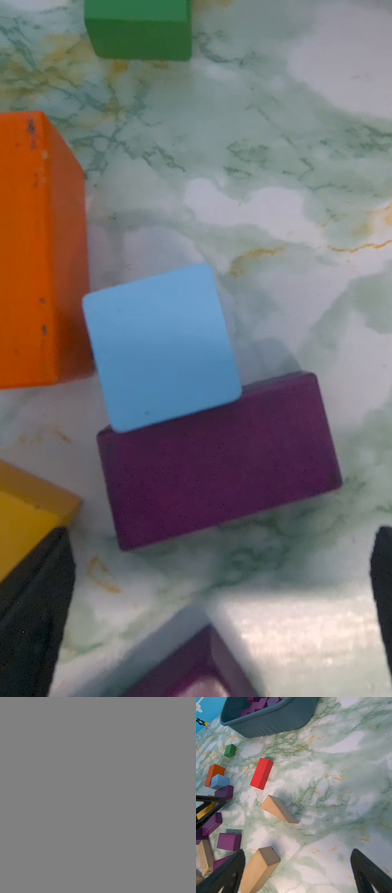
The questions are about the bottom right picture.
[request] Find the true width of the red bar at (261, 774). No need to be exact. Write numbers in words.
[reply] Three centimetres
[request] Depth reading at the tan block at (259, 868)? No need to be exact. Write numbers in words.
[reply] Fifteen centimetres
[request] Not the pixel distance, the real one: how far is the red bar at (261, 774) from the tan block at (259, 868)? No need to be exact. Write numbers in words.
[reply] Fifteen centimetres
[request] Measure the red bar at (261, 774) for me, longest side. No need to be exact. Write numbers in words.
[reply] Six centimetres
